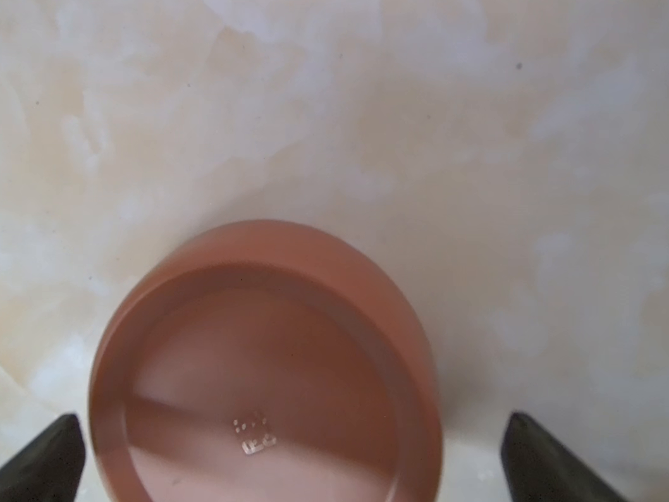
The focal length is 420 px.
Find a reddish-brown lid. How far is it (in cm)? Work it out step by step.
Pixel: (265, 416)
Edge pixels: (90, 410), (437, 410)
Span in pixels = 437 - 90 = 347 px
True span ≈ 7.4 cm
Distance = focal length * true span / span in pixels = 420 * 7.4 / 347 = 9.0 cm
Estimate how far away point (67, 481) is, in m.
0.090
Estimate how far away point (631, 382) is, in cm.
9.6
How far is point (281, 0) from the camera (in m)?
0.098
